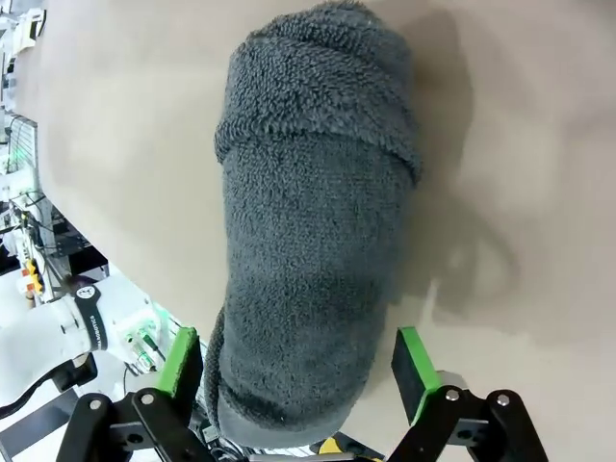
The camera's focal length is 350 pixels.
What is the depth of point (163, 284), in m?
0.317
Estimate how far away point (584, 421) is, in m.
0.124
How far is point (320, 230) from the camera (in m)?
0.108
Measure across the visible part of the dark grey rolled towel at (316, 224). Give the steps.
Real span ≈ 6.4 cm
Edges: (225, 220), (404, 228)
Span in the image = √((404 − 225)² + (228 − 220)²) = 179 px
